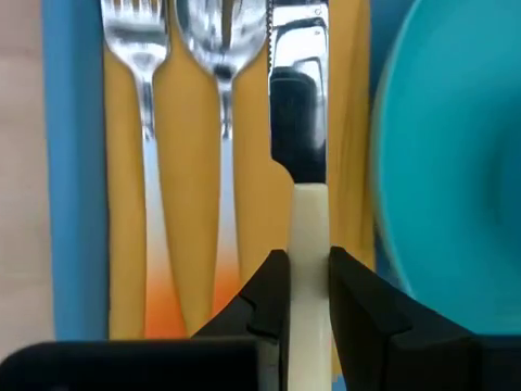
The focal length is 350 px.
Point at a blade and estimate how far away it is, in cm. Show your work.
Location: (297, 16)
Edge pixels: (269, 91), (327, 91)
Apparent span = 327 − 269 = 58 px
Physical span ≈ 1.6 cm
Depth = focal length × physical span ÷ apparent span = 350 × 1.6 ÷ 58 = 9.7 cm
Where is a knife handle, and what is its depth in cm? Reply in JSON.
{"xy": [309, 243], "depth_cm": 10.0}
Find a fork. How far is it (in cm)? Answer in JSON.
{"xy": [134, 22], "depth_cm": 13.3}
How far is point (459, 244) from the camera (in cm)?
18.8
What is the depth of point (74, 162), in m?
0.129
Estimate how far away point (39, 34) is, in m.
0.134
